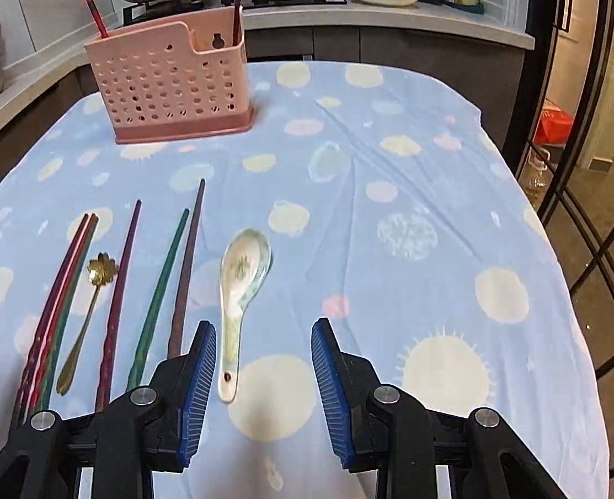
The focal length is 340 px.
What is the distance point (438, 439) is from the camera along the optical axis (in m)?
0.071

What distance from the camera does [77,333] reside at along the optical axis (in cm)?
20.6

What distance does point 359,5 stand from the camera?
742mm

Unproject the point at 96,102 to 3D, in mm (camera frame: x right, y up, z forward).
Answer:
(-364, 263, 479)

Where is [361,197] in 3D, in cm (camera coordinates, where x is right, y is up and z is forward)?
(4.9, 4.5, 29.9)

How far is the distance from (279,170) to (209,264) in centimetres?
12.5

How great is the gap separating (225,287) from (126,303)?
0.256 feet

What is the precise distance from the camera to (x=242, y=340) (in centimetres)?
21.0

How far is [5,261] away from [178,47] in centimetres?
29.2

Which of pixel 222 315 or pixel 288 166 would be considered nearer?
pixel 222 315

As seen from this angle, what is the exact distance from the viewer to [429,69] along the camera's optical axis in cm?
80.0

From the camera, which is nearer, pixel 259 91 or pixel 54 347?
pixel 54 347

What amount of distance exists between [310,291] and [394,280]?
6.1 cm

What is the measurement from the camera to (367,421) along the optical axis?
74 millimetres

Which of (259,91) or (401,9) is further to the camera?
(401,9)

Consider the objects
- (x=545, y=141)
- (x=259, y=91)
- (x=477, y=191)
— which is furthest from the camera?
(x=545, y=141)

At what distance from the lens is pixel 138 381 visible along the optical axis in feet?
0.610

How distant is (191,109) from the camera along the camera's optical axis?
35.4 cm

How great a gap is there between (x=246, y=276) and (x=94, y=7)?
0.398 meters

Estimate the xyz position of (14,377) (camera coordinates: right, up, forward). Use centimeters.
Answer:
(-21.8, -10.0, 17.5)

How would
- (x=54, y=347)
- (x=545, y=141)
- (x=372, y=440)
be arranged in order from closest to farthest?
(x=372, y=440)
(x=54, y=347)
(x=545, y=141)

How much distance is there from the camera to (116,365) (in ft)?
0.631

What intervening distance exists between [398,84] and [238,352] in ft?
1.491
